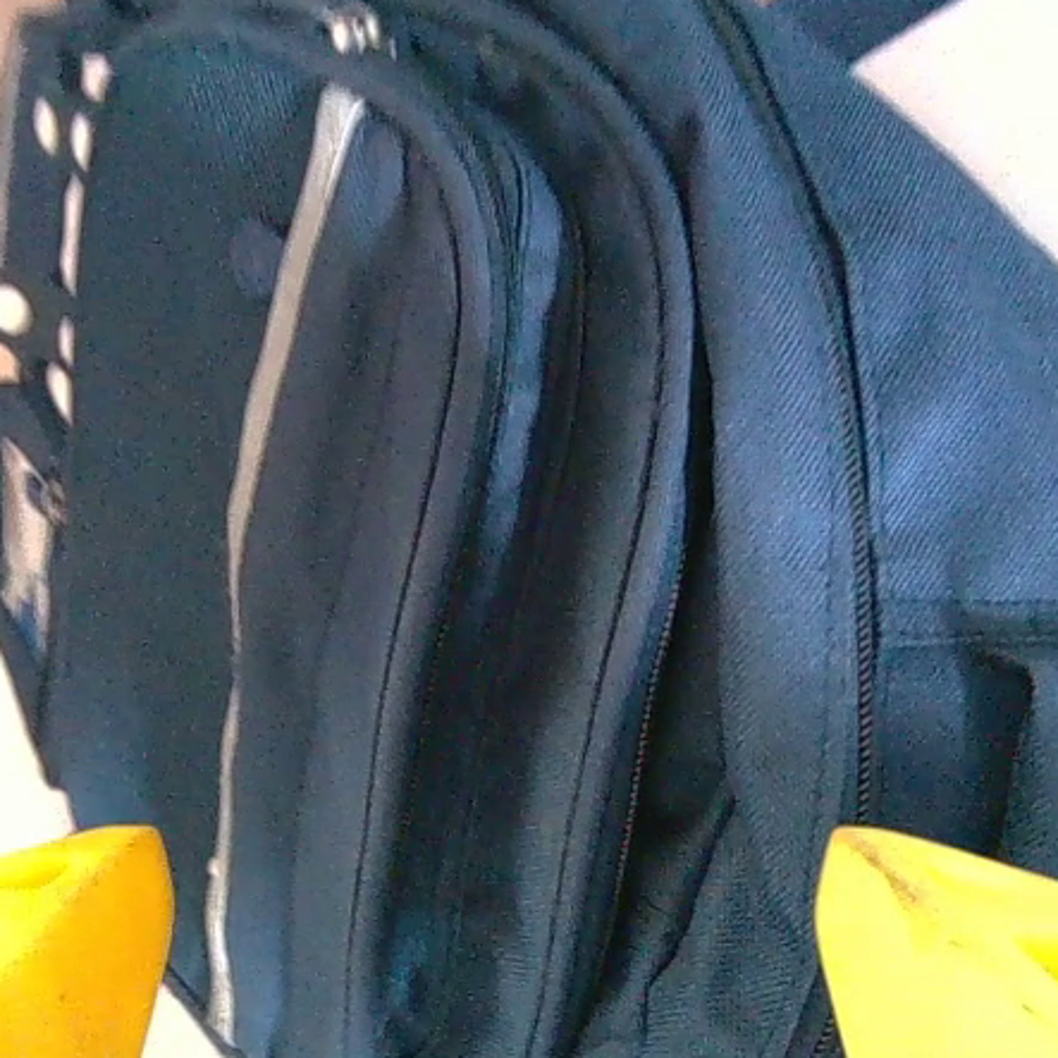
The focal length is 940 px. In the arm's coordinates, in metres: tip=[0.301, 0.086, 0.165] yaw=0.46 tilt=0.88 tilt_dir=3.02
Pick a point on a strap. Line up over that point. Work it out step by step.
Strap: pixel (851, 10)
Where the gripper would land: (793, 763)
Error right in the image ≈ -0.031 m (as if seen from straight overhead; perspective puts the point's pixel right of the landing spot)
Error up in the image ≈ 0.152 m
Image right, in the arm's axes = (cos(yaw), sin(yaw)) = (cos(0.46), sin(0.46)) = (0.896, 0.444)
Image up, in the arm's axes = (-sin(yaw), cos(yaw)) = (-0.444, 0.896)
Move = error right · image right + error up · image up = -0.031 · (0.896, 0.444) + 0.152 · (-0.444, 0.896) = (-0.095, 0.122) m
New position = tip + move = (0.301, 0.086) + (-0.095, 0.122) = (0.206, 0.208) m
Distance to move = √((-0.095)² + 0.122²) = 0.155 m
Already lined up (within 0.02 m)? 0.155 ≥ 0.02, so no
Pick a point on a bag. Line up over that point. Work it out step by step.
Bag: pixel (564, 481)
Where the gripper would land: (793, 763)
Error right in the image ≈ -0.037 m
Error up in the image ≈ 0.042 m
Image right, in the arm's axes = (cos(yaw), sin(yaw)) = (cos(0.46), sin(0.46)) = (0.896, 0.444)
Image up, in the arm's axes = (-sin(yaw), cos(yaw)) = (-0.444, 0.896)
Move = error right · image right + error up · image up = -0.037 · (0.896, 0.444) + 0.042 · (-0.444, 0.896) = (-0.052, 0.021) m
New position = tip + move = (0.301, 0.086) + (-0.052, 0.021) = (0.249, 0.107) m
Distance to move = √((-0.052)² + 0.021²) = 0.056 m
Already lined up (within 0.02 m)? 0.056 ≥ 0.02, so no
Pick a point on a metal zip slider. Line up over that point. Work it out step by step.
Metal zip slider: pixel (352, 22)
Where the gripper would land: (793, 763)
Error right in the image ≈ -0.070 m
Error up in the image ≈ 0.123 m
Image right, in the arm's axes = (cos(yaw), sin(yaw)) = (cos(0.46), sin(0.46)) = (0.896, 0.444)
Image up, in the arm's axes = (-sin(yaw), cos(yaw)) = (-0.444, 0.896)
Move = error right · image right + error up · image up = -0.070 · (0.896, 0.444) + 0.123 · (-0.444, 0.896) = (-0.117, 0.079) m
New position = tip + move = (0.301, 0.086) + (-0.117, 0.079) = (0.184, 0.165) m
Distance to move = √((-0.117)² + 0.079²) = 0.141 m
Already lined up (within 0.02 m)? 0.141 ≥ 0.02, so no
